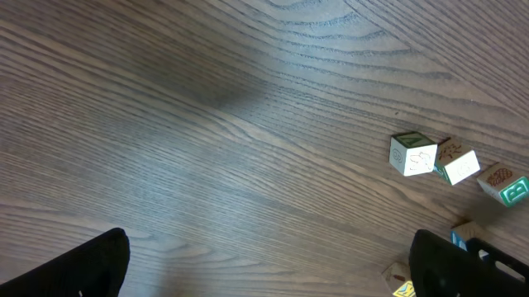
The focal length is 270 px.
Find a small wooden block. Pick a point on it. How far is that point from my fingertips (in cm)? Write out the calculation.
Where the fingertips would meet: at (263, 244), depth ≈ 9.5 cm
Small wooden block: at (456, 166), depth ≈ 26.0 cm
Ahead = object depth - fingertip depth = 26.0 - 9.5 = 16.5 cm
Right of the fingertips ≈ 18.7 cm
Down from the fingertips ≈ -1.7 cm
Straight-line distance = √(ahead² + right² + down²) = √(16.5² + 18.7² + (-1.7)²) = 25.0 cm
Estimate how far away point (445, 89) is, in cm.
25.5
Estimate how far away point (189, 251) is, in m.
0.310
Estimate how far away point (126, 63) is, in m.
0.213
